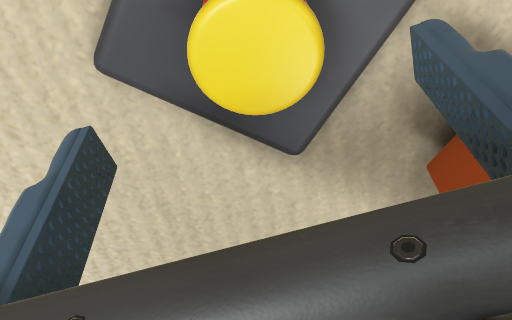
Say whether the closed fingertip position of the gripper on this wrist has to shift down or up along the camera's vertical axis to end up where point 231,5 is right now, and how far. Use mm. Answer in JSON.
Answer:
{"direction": "up", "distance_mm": 33}

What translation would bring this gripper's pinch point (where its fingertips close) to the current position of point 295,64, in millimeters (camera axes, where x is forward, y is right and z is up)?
(13, 17, 16)

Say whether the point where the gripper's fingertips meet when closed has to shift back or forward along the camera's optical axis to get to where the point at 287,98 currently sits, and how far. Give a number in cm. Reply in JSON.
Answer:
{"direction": "forward", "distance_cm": 2.2}

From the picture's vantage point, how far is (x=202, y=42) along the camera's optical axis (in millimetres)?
159

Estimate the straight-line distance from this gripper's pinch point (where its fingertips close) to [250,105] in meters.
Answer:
0.023

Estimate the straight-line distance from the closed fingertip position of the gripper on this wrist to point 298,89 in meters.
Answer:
0.028

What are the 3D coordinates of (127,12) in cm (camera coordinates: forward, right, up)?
(19.2, -5.6, 6.5)

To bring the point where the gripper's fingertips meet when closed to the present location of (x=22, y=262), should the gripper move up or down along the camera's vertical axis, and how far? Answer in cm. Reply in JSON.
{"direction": "down", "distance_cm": 4.4}

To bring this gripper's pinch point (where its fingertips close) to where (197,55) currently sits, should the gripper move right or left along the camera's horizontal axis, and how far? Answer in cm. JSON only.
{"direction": "left", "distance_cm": 2.0}

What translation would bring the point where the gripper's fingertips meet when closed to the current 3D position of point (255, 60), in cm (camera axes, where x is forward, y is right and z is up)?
(1.2, 0.2, 1.7)

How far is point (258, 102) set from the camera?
0.174 meters

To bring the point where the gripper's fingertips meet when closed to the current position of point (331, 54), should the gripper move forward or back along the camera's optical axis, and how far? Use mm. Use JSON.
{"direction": "forward", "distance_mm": 53}

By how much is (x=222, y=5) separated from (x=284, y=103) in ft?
0.148

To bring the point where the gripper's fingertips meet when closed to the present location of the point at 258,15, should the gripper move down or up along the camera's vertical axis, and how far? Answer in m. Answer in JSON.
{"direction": "up", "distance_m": 0.030}

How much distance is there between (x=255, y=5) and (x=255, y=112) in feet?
0.141

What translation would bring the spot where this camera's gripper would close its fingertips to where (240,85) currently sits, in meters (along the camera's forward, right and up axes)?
(0.018, -0.004, 0.009)

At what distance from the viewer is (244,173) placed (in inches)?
10.31

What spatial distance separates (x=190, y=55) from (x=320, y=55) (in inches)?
1.90

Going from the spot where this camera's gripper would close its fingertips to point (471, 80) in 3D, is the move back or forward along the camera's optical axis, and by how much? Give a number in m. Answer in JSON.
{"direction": "back", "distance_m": 0.046}

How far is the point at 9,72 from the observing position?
0.723ft
